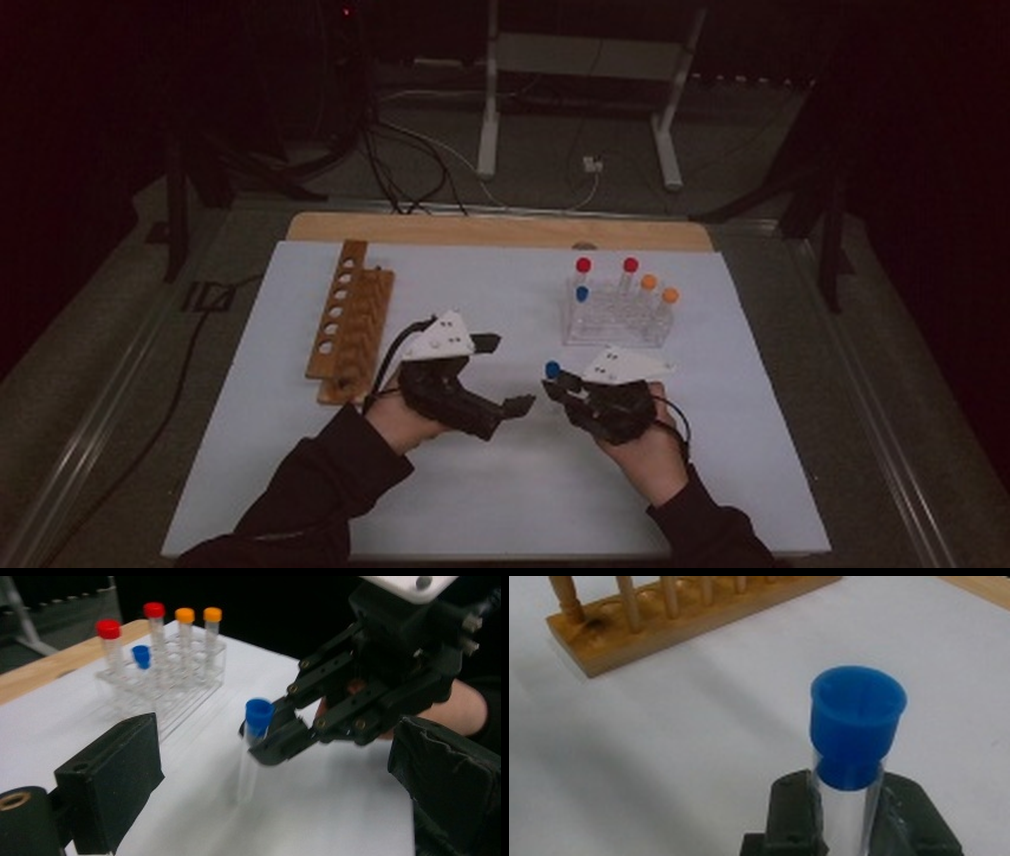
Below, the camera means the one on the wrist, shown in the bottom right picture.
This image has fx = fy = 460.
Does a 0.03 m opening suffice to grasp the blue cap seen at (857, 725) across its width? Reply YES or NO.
YES
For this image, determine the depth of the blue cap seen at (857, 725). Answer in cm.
It's about 6.2 cm away.
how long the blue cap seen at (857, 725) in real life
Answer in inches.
I'd say 0.8 in.
